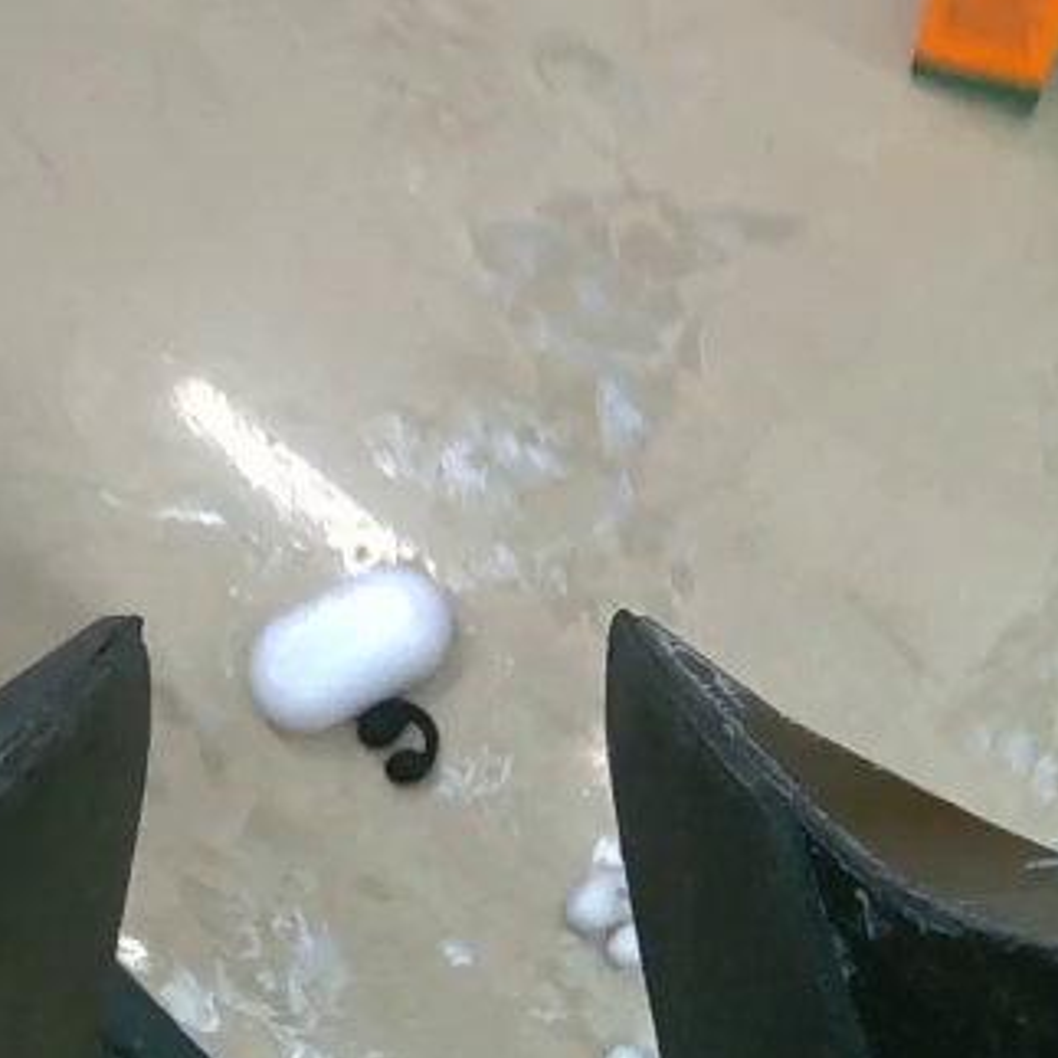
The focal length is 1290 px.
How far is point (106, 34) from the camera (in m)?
0.527
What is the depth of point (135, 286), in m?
0.480
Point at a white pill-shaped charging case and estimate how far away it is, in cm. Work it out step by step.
Location: (368, 640)
Opposite edges: (254, 697), (447, 600)
Span in the image = sqrt((447 - 254)^2 + (697 - 600)^2) = 216 px
Real span ≈ 6.7 cm
Distance from the camera = focal length * real span / span in the image = 1290 * 6.7 / 216 = 40.0 cm
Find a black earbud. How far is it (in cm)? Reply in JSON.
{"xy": [381, 722], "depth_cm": 40.1}
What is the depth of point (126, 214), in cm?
49.3
